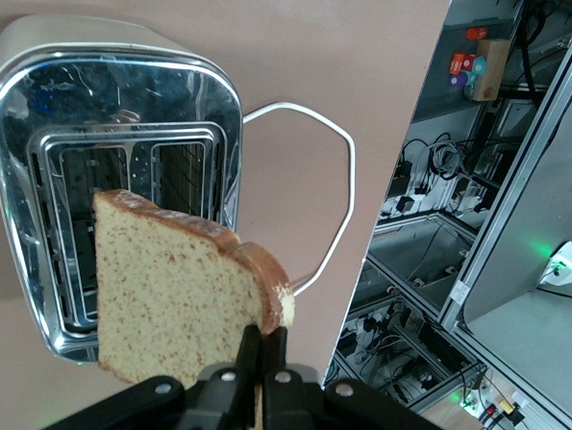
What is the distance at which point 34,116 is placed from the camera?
20.0 centimetres

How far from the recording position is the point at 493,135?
202.4cm

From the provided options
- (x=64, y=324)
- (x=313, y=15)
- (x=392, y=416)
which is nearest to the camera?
(x=392, y=416)

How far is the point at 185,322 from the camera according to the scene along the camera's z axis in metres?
0.180

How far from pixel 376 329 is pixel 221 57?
94.28 inches

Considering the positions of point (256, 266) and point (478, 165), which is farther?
point (478, 165)

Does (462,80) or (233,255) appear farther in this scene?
(462,80)

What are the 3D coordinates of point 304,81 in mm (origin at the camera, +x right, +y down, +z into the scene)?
(24, -177, 490)

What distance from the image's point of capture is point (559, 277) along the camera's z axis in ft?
5.156

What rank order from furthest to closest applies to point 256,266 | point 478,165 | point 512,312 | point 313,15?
point 478,165, point 512,312, point 313,15, point 256,266

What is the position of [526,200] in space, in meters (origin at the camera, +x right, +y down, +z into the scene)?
(0.728, -0.044, 1.105)

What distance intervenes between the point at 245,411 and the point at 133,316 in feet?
0.378

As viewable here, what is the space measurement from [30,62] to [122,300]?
0.134 metres

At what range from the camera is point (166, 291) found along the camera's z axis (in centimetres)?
18.5

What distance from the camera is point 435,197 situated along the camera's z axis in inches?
81.65

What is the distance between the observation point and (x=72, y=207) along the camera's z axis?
0.243m

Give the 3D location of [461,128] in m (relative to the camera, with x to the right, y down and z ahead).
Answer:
(0.896, -0.441, 1.869)

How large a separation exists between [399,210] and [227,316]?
6.201 ft

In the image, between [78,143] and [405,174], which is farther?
[405,174]

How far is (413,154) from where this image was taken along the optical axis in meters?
1.774

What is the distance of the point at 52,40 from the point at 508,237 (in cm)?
130.0

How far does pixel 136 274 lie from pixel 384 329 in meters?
2.606

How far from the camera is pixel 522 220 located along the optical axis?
1172 mm
